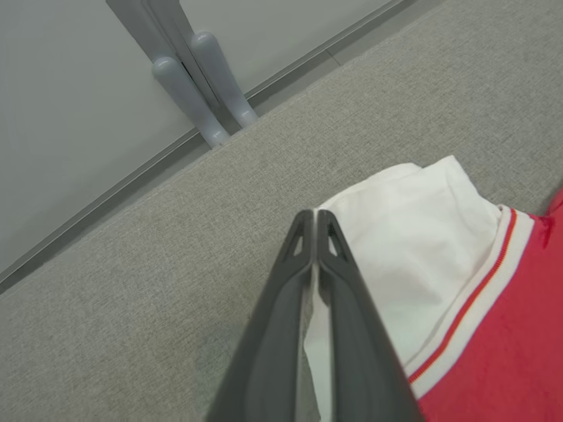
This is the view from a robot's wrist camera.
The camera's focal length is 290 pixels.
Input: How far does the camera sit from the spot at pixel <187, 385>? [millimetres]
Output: Somewhere near 166 millimeters.
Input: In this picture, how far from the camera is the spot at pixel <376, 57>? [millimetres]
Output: 228 millimeters or so.
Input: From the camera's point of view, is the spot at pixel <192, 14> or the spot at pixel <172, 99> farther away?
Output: Farther: the spot at pixel <172, 99>
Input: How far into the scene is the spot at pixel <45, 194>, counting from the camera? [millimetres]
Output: Somewhere near 475 millimeters.
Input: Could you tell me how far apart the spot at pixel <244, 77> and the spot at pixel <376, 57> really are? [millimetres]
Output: About 351 millimeters apart.
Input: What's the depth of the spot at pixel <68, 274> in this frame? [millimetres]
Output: About 210 millimeters from the camera.
